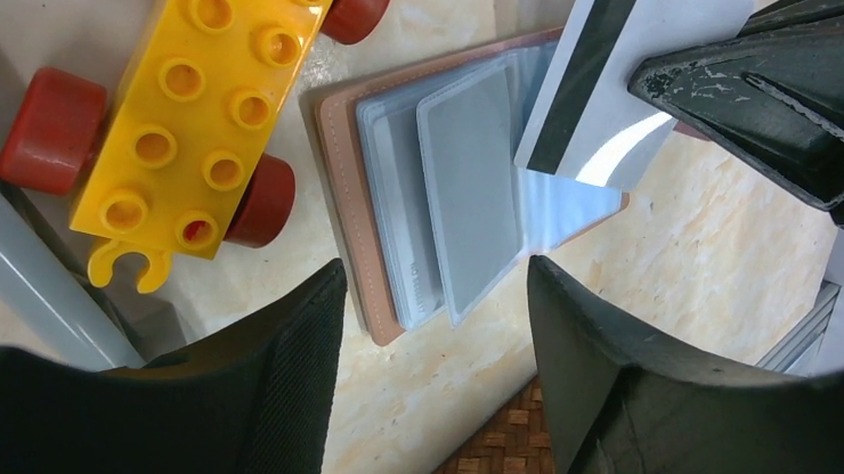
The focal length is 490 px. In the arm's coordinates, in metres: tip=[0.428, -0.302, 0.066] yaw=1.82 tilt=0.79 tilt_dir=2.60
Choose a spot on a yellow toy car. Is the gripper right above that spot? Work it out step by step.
Yellow toy car: pixel (211, 80)
Where the gripper would land: (380, 228)
Offset right in the image ~ -0.053 m
Offset up in the image ~ 0.058 m
Image right, in the arm's axes = (cos(yaw), sin(yaw)) = (cos(1.82), sin(1.82)) = (-0.247, 0.969)
Image up, in the arm's axes = (-sin(yaw), cos(yaw)) = (-0.969, -0.247)
Move = offset right * image right + offset up * image up = -0.053 * (-0.247, 0.969) + 0.058 * (-0.969, -0.247) = (-0.043, -0.066) m
Target = tip + move = (0.428, -0.302) + (-0.043, -0.066) = (0.385, -0.368) m
Length of the move = sqrt((-0.043)**2 + (-0.066)**2) = 0.079 m
Lined up (within 0.02 m)? 0.079 >= 0.02, so no
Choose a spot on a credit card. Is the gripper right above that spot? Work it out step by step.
Credit card: pixel (608, 73)
Where the gripper would land: (380, 228)
Offset right in the image ~ 0.077 m
Offset up in the image ~ 0.053 m
Image right, in the arm's axes = (cos(yaw), sin(yaw)) = (cos(1.82), sin(1.82)) = (-0.247, 0.969)
Image up, in the arm's axes = (-sin(yaw), cos(yaw)) = (-0.969, -0.247)
Move = offset right * image right + offset up * image up = 0.077 * (-0.247, 0.969) + 0.053 * (-0.969, -0.247) = (-0.070, 0.062) m
Target = tip + move = (0.428, -0.302) + (-0.070, 0.062) = (0.358, -0.240) m
Length of the move = sqrt((-0.070)**2 + 0.062**2) = 0.094 m
Lined up (within 0.02 m)? 0.094 >= 0.02, so no
